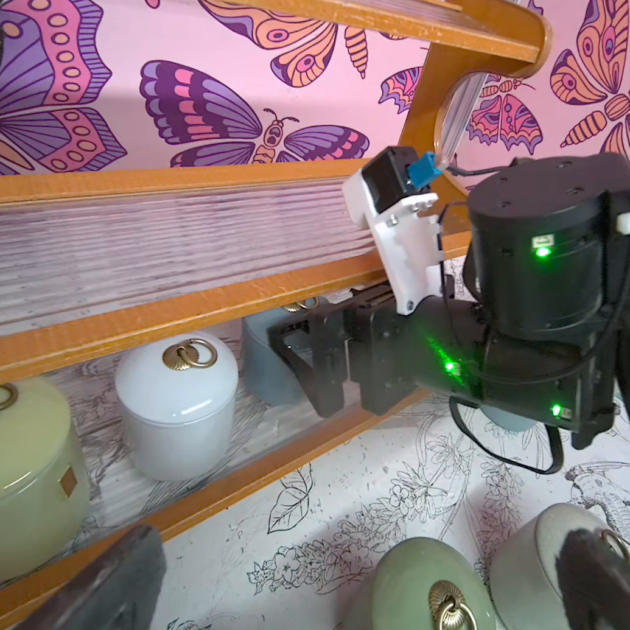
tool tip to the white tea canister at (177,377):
199 mm
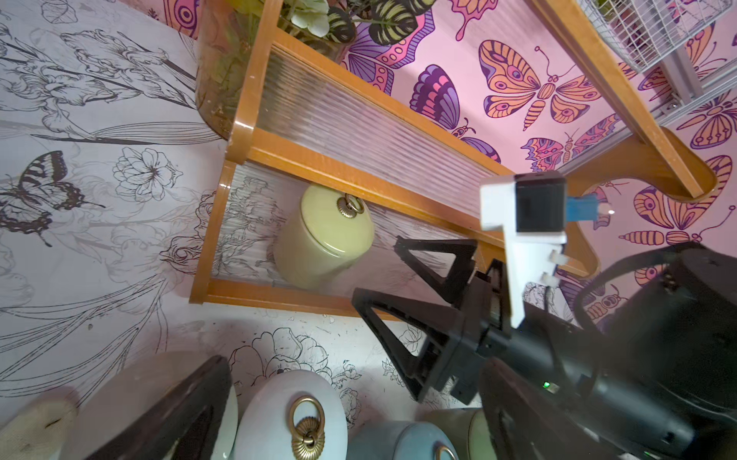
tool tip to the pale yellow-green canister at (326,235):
133 mm
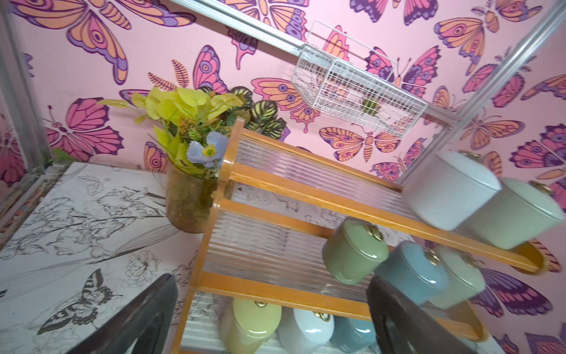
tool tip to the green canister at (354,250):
227 mm
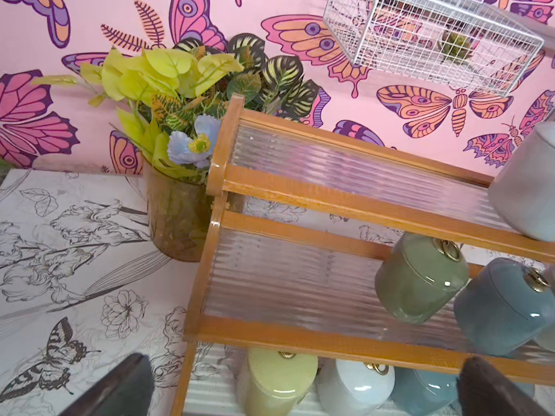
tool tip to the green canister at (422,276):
242 mm
